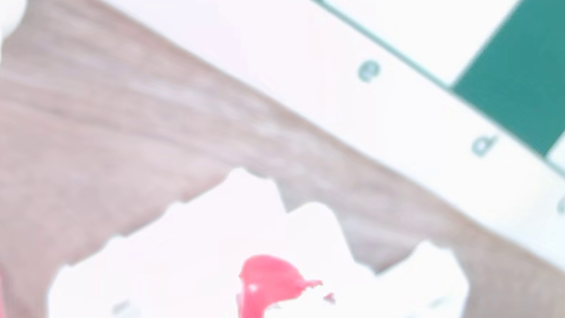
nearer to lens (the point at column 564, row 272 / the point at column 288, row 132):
The point at column 288, row 132
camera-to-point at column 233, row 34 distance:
6.5 inches
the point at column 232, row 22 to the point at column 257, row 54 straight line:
0.4 inches
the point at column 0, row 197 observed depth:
6.9 inches
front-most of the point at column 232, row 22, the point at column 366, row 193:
The point at column 232, row 22
